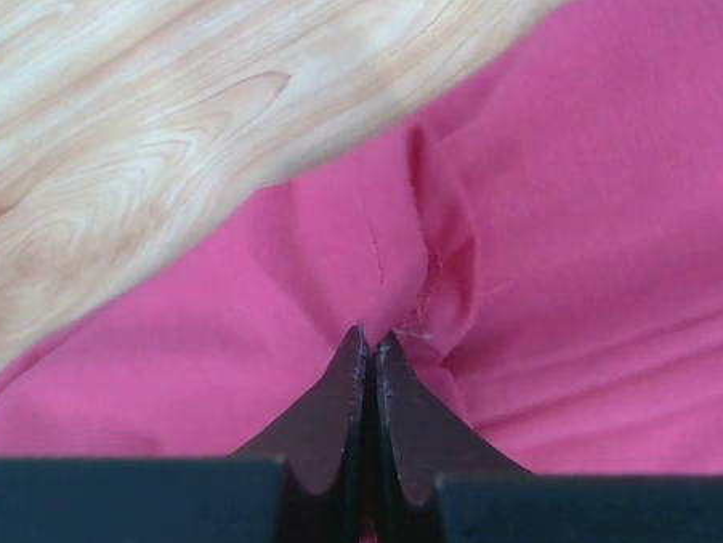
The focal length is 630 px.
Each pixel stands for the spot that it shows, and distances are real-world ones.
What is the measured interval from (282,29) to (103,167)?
0.07 metres

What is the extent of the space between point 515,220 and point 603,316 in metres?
0.03

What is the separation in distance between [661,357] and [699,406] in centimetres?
1.7

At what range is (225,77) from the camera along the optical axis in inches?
7.33

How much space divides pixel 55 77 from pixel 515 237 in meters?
0.15

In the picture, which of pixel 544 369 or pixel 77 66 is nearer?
pixel 544 369

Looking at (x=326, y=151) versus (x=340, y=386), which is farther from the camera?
(x=326, y=151)

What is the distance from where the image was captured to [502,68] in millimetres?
163

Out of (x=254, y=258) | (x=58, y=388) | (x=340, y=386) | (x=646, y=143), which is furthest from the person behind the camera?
(x=58, y=388)

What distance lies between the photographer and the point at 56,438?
0.689ft

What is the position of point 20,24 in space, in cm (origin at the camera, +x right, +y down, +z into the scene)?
(-10.9, -7.9, 19.9)

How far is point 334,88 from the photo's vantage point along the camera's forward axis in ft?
0.59

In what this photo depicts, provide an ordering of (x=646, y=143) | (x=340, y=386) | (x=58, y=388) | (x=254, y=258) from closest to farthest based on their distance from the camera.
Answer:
1. (x=340, y=386)
2. (x=646, y=143)
3. (x=254, y=258)
4. (x=58, y=388)

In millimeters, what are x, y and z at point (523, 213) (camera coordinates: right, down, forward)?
(43, -15, 166)

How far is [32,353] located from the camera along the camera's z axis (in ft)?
0.71

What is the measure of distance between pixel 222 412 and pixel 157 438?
2.5cm

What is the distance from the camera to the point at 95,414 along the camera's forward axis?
0.20 m

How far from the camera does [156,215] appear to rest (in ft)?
0.65

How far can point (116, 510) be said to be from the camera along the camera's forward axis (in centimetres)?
3.2

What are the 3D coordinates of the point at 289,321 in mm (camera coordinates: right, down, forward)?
(-21, 14, 181)

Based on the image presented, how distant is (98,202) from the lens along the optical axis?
20.3 cm

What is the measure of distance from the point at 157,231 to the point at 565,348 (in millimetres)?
128

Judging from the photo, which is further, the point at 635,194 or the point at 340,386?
the point at 635,194
